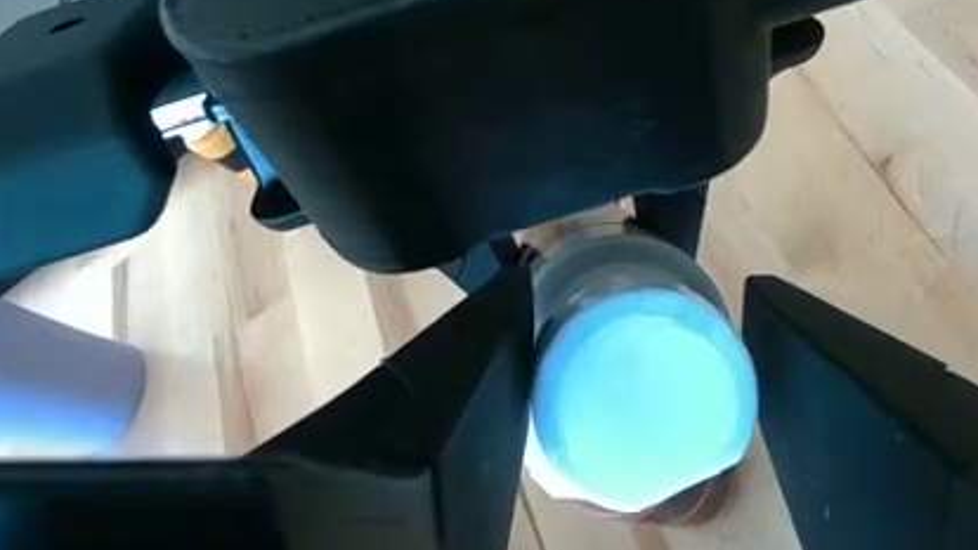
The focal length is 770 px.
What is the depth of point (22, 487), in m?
0.036
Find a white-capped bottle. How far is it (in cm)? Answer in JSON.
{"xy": [631, 393], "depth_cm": 8.8}
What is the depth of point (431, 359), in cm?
7.7
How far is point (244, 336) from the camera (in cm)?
39.8
